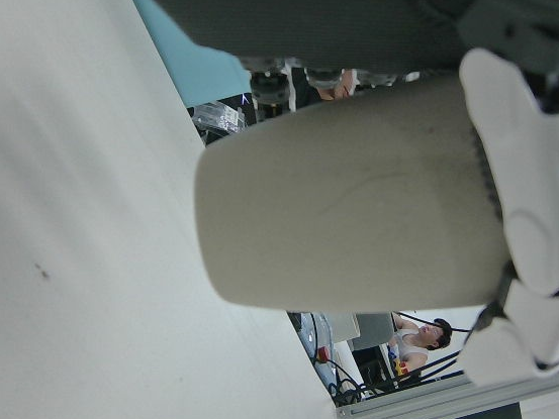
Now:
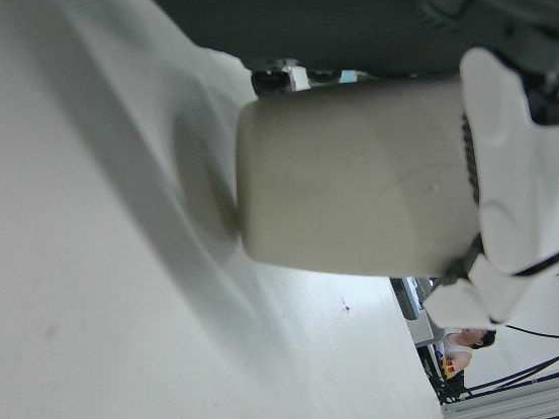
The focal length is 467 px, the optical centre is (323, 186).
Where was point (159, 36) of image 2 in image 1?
out of view
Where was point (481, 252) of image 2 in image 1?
on the gripper
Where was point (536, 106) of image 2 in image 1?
on the gripper
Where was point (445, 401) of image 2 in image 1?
[344, 402]
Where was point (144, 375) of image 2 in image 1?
out of view
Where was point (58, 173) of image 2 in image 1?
out of view
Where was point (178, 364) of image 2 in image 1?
out of view
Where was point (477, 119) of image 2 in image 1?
moved
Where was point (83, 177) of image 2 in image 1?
out of view
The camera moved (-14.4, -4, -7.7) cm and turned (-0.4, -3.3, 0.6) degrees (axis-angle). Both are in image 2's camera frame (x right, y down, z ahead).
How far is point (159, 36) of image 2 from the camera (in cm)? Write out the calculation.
Match in image 1: out of view, so can't triangulate
Depth by eye ≈ 16.4 cm
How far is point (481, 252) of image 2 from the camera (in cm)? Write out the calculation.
Match in image 1: it moves with the camera, so can't triangulate
Depth by eye ≈ 9.9 cm
